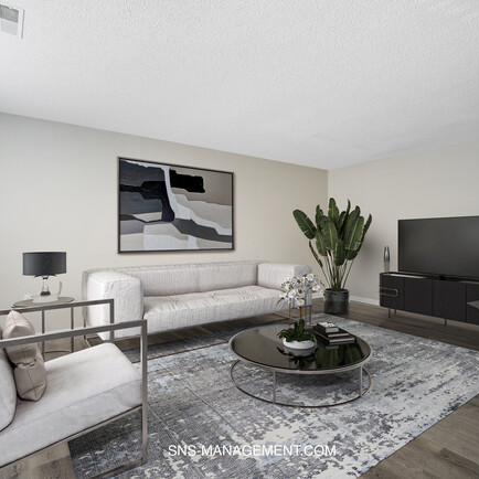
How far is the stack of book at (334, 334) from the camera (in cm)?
263.9
